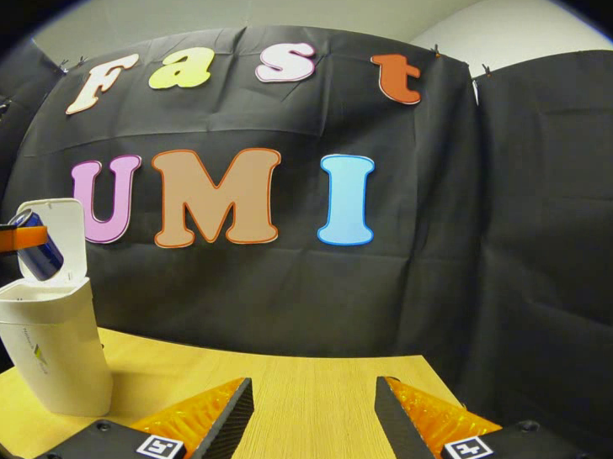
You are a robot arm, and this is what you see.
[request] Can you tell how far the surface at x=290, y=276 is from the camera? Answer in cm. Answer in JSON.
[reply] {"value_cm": 75.0}
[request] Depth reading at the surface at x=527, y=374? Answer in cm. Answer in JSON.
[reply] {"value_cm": 49.8}
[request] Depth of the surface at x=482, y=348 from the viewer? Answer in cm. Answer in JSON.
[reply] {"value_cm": 69.0}
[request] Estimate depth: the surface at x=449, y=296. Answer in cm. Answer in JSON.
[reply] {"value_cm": 77.6}
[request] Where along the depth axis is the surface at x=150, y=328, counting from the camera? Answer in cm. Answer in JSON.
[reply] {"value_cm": 72.2}
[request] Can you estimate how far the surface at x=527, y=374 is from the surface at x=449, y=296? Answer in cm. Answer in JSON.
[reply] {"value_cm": 39.4}
